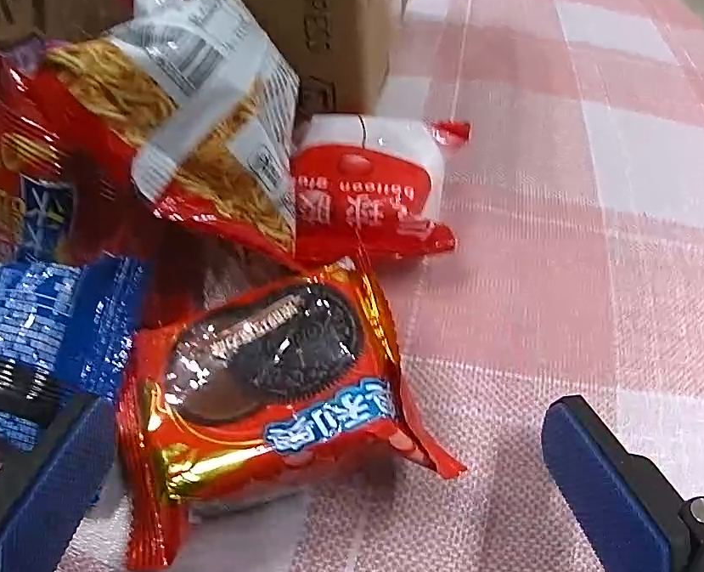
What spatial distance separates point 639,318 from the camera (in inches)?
5.87

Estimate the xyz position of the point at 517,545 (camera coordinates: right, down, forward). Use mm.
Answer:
(40, 62, 110)

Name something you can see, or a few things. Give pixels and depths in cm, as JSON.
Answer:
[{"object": "blue cookie packet", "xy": [25, 340], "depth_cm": 11.6}, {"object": "red cookie packet", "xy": [279, 391], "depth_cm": 10.8}]

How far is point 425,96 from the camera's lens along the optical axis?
231mm

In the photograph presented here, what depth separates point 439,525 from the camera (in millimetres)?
114

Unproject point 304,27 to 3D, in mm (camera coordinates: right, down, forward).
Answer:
(-16, -90, 167)

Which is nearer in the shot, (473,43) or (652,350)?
(652,350)

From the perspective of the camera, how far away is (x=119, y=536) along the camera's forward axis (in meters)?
0.112

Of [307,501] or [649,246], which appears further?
[649,246]

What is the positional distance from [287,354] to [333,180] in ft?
0.208

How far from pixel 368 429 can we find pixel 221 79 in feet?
0.281

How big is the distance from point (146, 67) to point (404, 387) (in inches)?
3.67

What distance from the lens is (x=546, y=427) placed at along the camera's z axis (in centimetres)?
11.4

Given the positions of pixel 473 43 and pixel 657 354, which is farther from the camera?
pixel 473 43

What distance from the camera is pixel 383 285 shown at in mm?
162

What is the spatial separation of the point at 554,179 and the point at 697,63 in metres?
0.198

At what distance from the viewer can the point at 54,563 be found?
72mm

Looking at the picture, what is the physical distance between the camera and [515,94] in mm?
232
